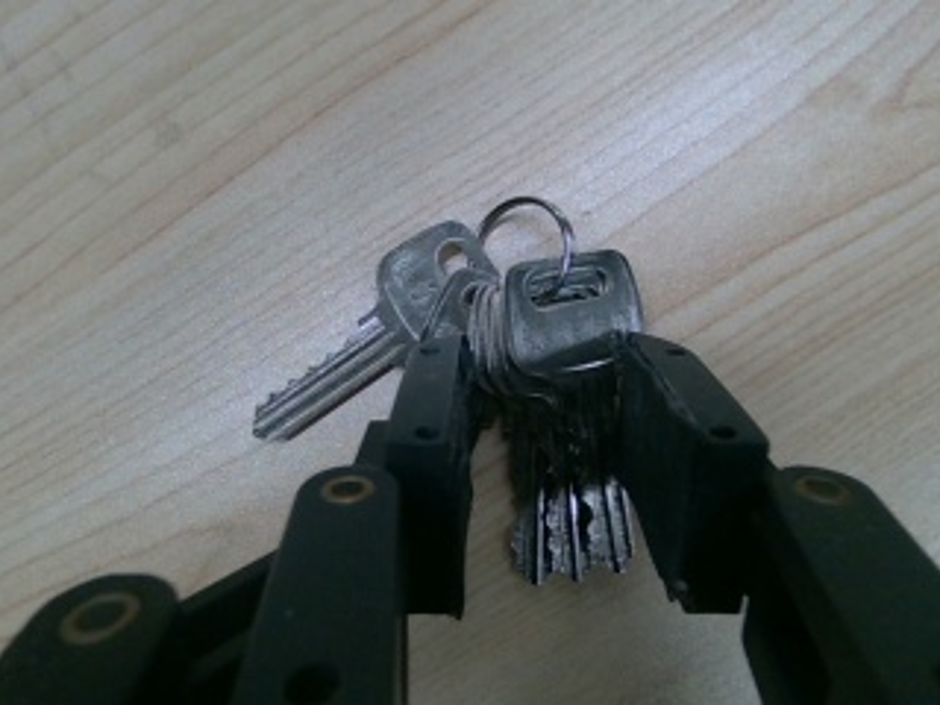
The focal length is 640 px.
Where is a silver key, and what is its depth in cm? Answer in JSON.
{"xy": [412, 277], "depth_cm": 11.3}
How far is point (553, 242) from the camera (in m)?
0.114
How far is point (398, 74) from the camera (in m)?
0.117
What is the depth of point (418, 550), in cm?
7.4
